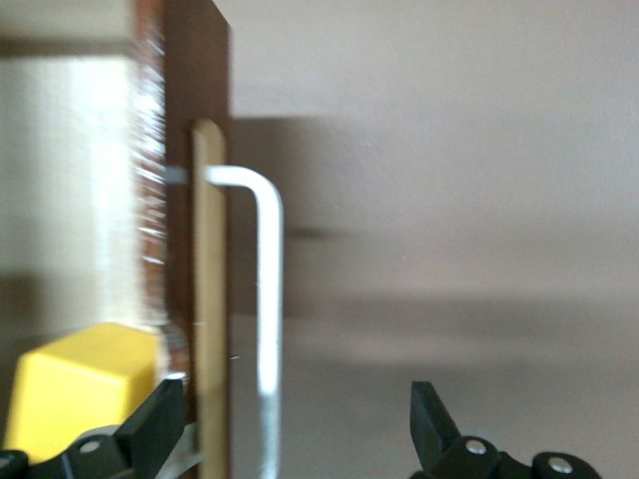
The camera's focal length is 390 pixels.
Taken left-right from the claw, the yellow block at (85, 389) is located ninety-two millimetres left.
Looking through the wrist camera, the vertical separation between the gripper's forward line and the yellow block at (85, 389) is one millimetre down.
